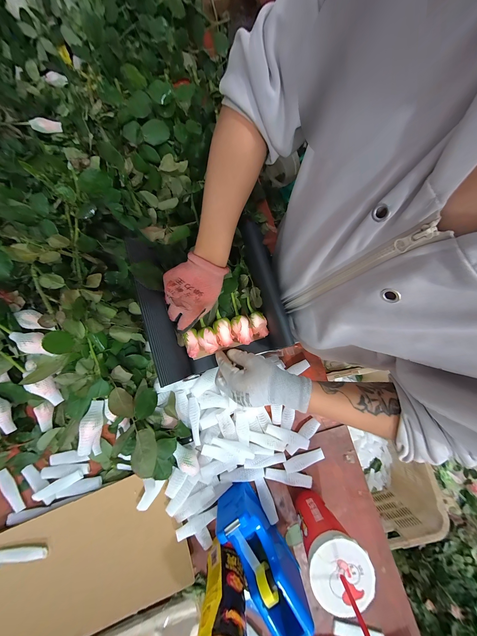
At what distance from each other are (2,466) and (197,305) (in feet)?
1.818

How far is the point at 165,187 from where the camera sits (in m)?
0.402

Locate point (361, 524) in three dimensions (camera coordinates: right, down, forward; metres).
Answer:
(0.250, 0.422, 0.415)

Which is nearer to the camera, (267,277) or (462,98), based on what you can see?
(462,98)

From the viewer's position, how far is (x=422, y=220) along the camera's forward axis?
14.3 cm

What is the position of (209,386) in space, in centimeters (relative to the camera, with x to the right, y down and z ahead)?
(-6.2, 14.5, 43.1)

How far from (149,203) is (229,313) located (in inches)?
10.33

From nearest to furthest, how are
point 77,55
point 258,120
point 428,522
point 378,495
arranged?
point 258,120 < point 77,55 < point 428,522 < point 378,495

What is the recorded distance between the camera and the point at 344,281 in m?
0.226

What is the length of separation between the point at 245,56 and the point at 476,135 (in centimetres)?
23.6

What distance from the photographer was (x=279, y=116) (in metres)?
0.229

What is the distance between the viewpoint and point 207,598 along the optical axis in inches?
12.18

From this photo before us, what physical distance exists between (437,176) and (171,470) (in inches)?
21.35

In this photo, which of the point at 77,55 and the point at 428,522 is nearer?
the point at 77,55

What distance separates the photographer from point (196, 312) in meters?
0.297

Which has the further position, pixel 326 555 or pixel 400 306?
pixel 326 555

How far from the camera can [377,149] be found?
0.160 meters

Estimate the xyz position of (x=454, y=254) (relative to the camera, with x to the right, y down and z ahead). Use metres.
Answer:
(0.137, -0.041, 0.129)

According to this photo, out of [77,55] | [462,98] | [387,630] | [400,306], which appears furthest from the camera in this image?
[77,55]

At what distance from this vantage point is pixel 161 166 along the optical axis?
39.1 centimetres

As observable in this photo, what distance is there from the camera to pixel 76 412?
1.192 feet

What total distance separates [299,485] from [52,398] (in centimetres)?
51.7

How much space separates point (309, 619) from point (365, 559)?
0.478 ft
